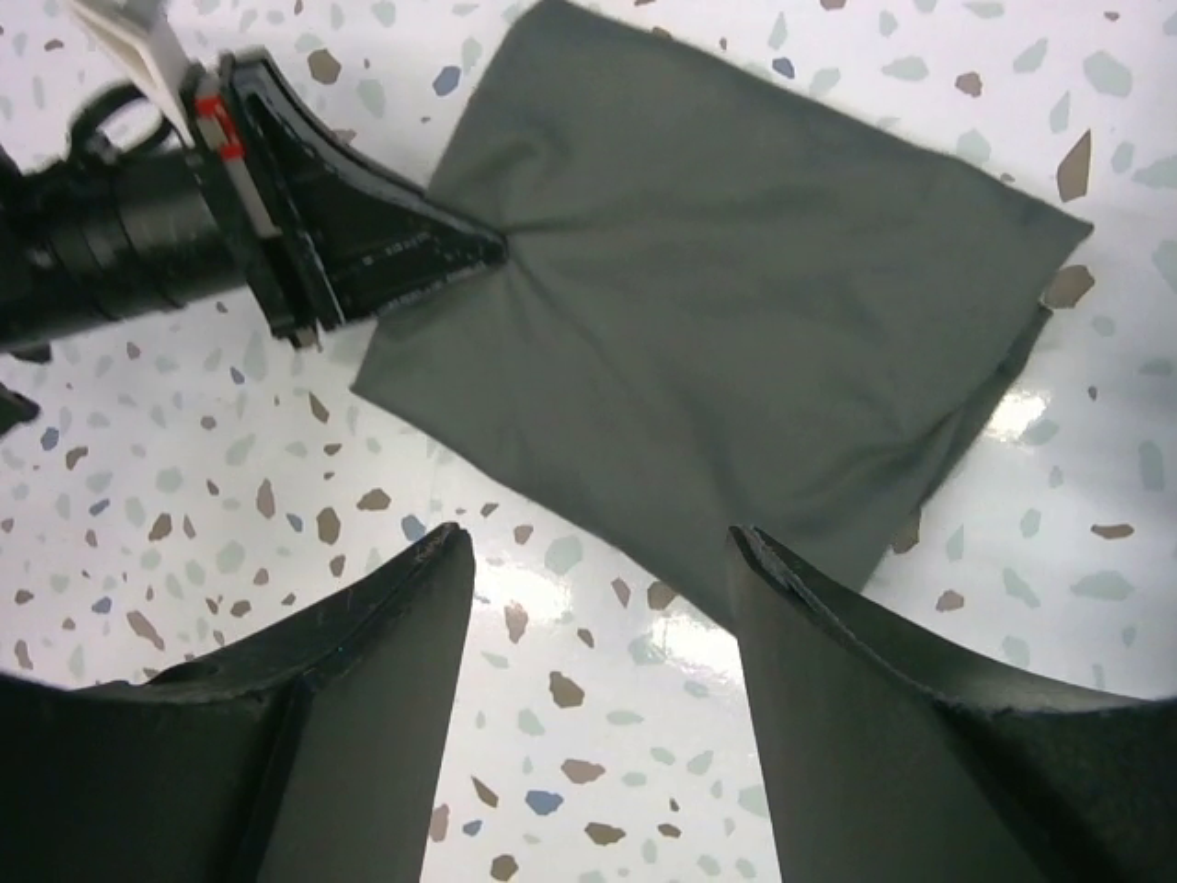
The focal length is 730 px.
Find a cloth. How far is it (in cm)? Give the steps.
Location: (758, 313)
Opposite edges: (430, 184), (960, 452)
Size in the image = sqrt((960 - 430)^2 + (452 - 184)^2) = 594 px
Actual size: about 25.6 cm
Distance = focal length * actual size / size in the image = 730 * 25.6 / 594 = 31.5 cm
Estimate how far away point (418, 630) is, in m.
0.107
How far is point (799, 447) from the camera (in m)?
0.294
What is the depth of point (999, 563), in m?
0.288
